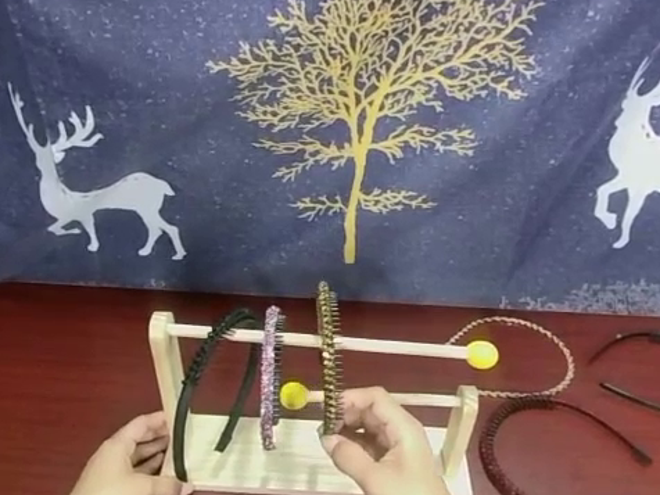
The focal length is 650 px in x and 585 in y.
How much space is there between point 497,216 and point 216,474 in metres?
0.394

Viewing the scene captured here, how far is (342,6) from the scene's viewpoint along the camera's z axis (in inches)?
20.54

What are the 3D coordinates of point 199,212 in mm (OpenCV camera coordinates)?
(-143, -43, 707)

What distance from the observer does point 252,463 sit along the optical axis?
60.0cm

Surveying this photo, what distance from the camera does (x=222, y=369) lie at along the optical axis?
0.680m

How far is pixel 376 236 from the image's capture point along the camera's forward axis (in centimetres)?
70.9

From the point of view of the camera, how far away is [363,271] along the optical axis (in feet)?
2.500

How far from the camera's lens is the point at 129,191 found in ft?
2.244

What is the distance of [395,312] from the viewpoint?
2.640 feet

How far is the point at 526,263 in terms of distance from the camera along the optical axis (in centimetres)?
76.3

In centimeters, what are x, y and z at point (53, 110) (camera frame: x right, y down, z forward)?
(-25.4, -14.0, 58.4)

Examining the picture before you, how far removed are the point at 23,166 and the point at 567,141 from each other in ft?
1.769

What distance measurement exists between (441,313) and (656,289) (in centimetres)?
25.0

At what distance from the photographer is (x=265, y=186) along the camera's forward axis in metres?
0.689

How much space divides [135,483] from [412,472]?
229 millimetres

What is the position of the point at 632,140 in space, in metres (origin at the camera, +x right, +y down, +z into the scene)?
(0.303, -0.120, 0.664)
